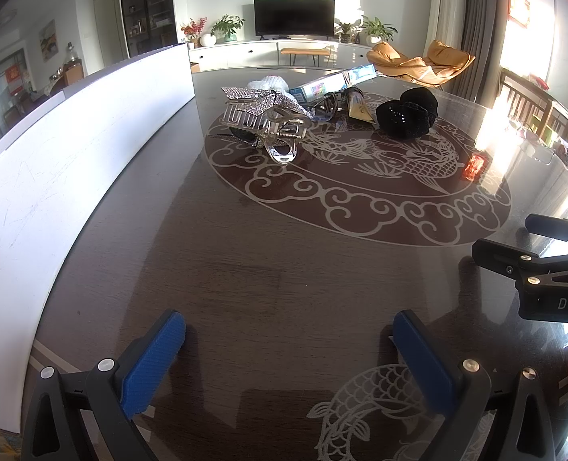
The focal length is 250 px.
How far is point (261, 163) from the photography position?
20.3 cm

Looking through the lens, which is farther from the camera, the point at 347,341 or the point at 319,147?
the point at 319,147

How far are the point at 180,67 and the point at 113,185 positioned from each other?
220 mm

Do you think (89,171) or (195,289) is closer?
(195,289)

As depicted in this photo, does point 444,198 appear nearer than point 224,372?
No

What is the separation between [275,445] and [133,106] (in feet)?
0.998

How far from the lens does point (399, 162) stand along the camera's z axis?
208 mm

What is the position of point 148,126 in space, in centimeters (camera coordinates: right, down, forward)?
(-16.0, -12.6, 24.4)

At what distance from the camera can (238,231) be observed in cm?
15.4

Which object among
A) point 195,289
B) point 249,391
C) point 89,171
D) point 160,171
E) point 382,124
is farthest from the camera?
point 382,124

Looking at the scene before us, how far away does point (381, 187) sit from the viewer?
18.2 cm

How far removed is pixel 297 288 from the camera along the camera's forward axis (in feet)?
0.416

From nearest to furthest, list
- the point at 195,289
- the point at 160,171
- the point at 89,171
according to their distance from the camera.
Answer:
1. the point at 195,289
2. the point at 89,171
3. the point at 160,171

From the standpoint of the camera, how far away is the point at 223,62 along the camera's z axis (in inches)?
93.95

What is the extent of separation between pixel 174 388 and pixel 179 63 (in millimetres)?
388

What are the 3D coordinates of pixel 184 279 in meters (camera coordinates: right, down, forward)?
(-0.057, 0.028, 0.131)

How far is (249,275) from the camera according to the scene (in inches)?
5.22

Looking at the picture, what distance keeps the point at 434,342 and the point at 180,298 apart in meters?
0.124

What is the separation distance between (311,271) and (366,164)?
0.400 feet

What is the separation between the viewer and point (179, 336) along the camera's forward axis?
0.101m

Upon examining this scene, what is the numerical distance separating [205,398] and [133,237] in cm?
11.9

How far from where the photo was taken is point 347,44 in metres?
2.075

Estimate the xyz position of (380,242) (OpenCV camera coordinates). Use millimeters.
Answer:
(60, 7, 146)
